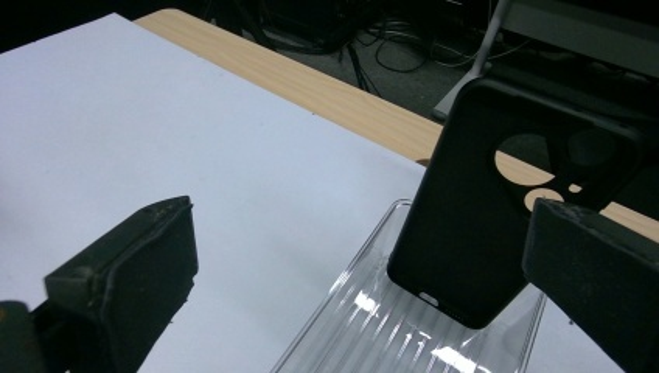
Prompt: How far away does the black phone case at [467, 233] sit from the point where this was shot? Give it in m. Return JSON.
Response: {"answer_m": 0.199}

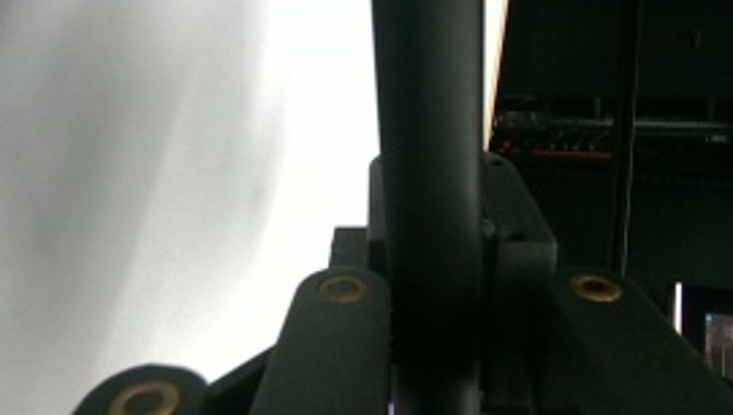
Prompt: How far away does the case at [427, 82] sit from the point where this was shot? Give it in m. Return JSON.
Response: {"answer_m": 0.067}

